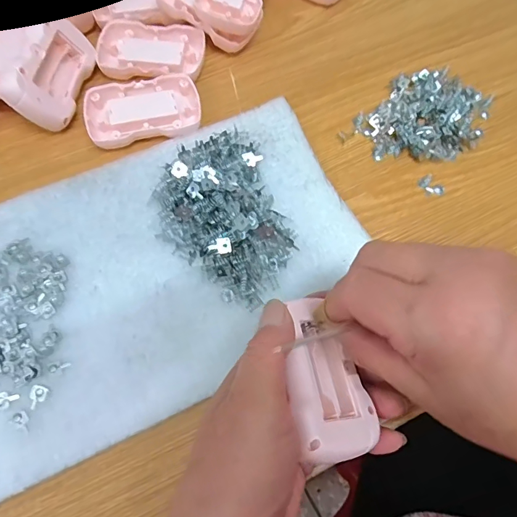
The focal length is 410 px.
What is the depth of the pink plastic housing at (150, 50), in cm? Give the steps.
Opposite edges: (96, 49), (205, 49)
Actual size ≈ 9.4 cm
Size in pixels = 205 − 96 = 109 px
Distance from the camera = focal length × actual size ÷ size in pixels = 410 × 9.4 ÷ 109 = 35.4 cm
